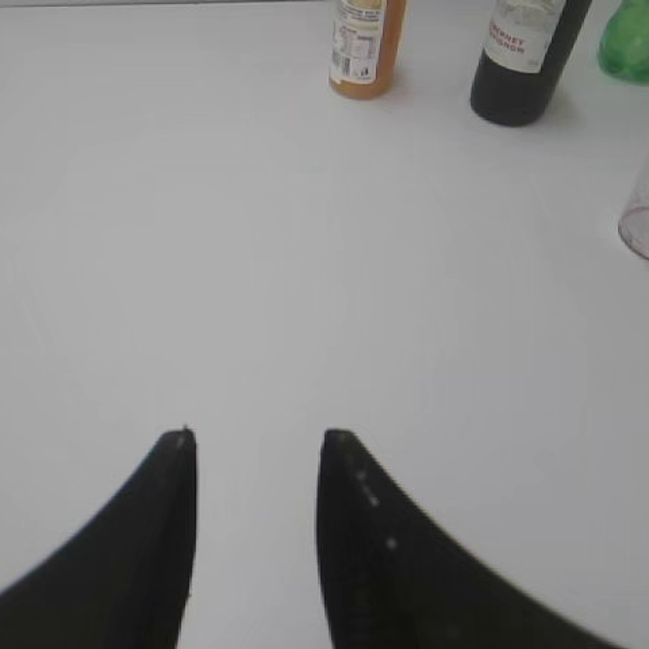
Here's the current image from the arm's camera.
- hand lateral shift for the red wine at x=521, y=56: right: 0.187 metres
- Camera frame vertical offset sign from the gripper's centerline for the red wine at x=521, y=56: up
